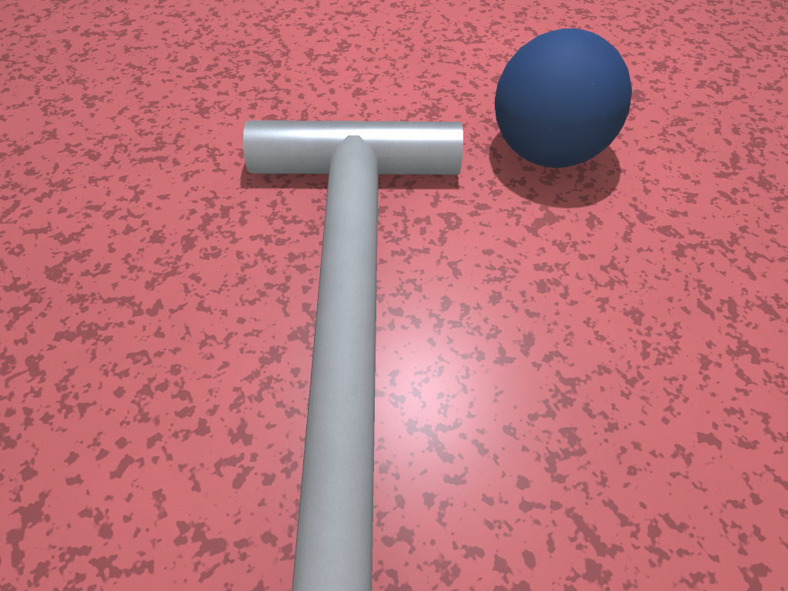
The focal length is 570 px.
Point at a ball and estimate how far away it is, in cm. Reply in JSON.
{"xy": [562, 98], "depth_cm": 26.0}
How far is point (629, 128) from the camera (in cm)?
33.1
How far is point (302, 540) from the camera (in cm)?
17.9
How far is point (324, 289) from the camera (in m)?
0.23
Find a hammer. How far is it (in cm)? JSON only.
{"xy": [345, 323], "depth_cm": 22.1}
